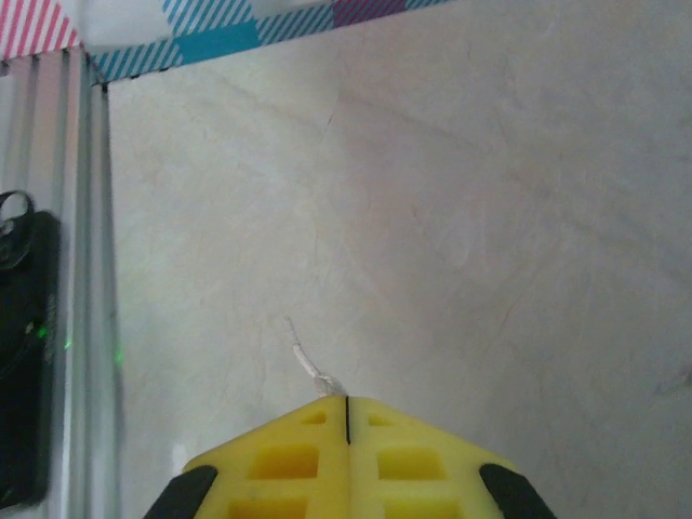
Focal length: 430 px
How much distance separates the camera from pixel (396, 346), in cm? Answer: 25.5 cm or so.
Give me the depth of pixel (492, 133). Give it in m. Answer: Somewhere near 0.335 m.
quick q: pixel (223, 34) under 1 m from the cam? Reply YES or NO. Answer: YES.
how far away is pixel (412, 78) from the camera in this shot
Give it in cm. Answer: About 37.3 cm from the camera.
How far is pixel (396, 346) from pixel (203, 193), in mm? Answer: Estimated: 184 mm.
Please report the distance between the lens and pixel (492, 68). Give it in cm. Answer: Estimated at 37.3 cm.
